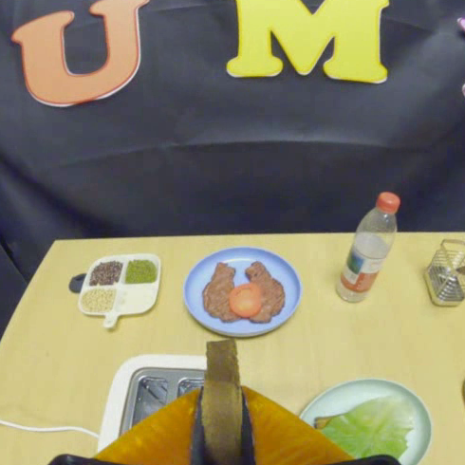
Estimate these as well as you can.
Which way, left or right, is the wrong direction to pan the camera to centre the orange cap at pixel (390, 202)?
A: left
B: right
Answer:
A
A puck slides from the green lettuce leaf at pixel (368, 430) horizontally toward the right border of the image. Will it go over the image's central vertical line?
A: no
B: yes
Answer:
A
